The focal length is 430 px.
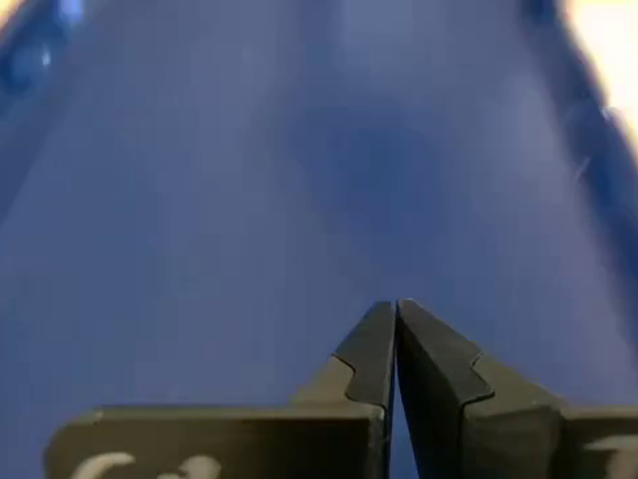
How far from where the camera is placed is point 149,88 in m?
0.249

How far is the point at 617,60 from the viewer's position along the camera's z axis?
0.888 feet

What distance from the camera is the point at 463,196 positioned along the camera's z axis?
20.9cm

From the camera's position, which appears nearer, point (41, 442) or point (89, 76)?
point (41, 442)

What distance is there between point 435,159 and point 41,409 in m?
0.199

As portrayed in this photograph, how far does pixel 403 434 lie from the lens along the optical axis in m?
0.151

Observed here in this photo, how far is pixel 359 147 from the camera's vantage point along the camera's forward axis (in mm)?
226

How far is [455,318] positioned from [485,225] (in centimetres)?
5.2

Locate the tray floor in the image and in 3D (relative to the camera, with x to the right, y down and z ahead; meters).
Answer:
[257, 200], at (-0.029, -0.018, 0.207)

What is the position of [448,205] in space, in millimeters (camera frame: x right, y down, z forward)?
(63, -16, 206)

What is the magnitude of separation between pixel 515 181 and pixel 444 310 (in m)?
0.085

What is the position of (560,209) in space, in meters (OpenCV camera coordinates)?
(0.120, -0.015, 0.204)

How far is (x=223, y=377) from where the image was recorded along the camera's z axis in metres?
0.163

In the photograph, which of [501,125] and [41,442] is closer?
[41,442]

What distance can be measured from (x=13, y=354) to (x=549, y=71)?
12.38 inches

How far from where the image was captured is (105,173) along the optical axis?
21.6 centimetres

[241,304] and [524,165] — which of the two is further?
[524,165]

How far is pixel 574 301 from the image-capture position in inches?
7.02
